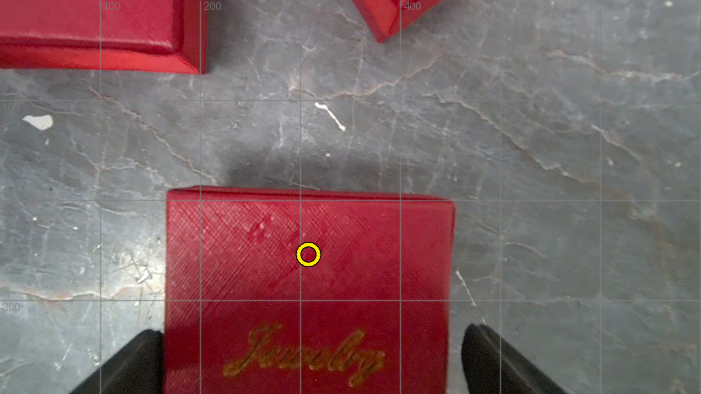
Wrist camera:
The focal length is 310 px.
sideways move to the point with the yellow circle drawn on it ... 0.3 centimeters left.
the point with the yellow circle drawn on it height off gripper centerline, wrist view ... 2.9 centimeters up.
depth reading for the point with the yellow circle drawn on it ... 8.6 centimeters.
